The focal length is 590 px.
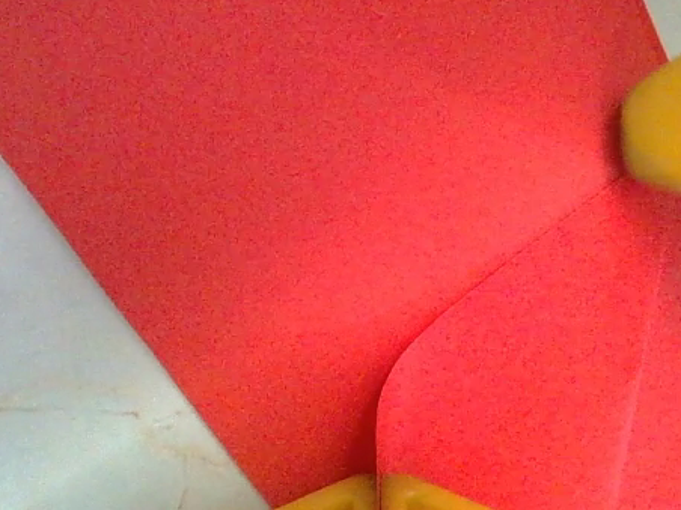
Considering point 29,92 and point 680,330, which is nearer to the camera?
point 29,92

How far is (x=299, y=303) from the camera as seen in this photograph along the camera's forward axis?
0.088 metres

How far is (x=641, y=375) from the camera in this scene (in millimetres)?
103

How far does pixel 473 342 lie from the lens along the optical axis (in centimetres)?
9.5

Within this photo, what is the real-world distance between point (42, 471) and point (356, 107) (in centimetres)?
6.8

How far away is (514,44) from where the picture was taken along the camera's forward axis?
0.315 ft

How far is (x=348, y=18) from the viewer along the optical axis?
0.292 feet

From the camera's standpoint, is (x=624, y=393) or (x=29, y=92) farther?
(x=624, y=393)

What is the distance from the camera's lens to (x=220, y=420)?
87mm

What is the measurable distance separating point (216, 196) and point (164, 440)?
0.036m

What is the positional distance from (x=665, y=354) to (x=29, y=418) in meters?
0.105

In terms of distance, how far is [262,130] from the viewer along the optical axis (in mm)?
86

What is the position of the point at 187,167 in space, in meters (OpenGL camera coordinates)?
(-0.021, 0.012, -0.084)

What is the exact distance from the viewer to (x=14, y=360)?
0.261 feet

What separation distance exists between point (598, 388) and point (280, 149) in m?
0.068

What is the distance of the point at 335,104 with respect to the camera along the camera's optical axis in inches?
3.50

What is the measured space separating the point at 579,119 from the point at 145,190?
71 mm

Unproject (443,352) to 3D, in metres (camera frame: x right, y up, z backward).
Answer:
(0.017, -0.016, -0.093)

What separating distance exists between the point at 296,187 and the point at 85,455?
0.048 meters

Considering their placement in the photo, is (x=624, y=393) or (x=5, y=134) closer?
(x=5, y=134)

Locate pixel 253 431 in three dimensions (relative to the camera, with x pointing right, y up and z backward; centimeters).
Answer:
(-1.3, -2.6, -8.8)
